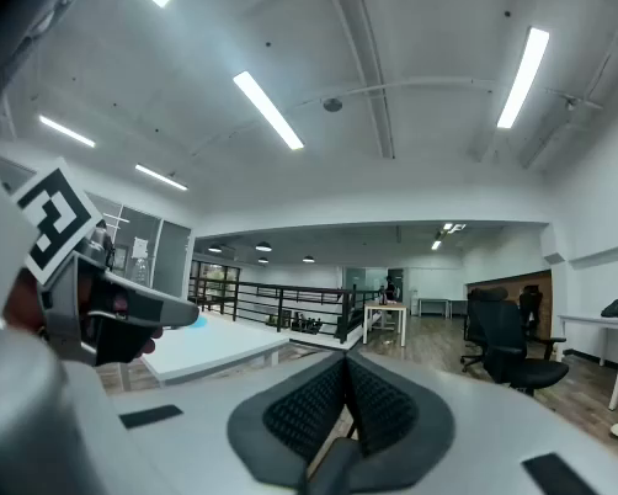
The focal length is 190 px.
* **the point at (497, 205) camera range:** 208.0 centimeters
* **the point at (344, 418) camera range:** 111.1 centimeters
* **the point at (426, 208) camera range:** 268.1 centimeters
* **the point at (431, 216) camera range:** 261.5 centimeters
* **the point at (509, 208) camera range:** 196.9 centimeters
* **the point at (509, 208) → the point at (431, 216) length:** 139.1 centimeters
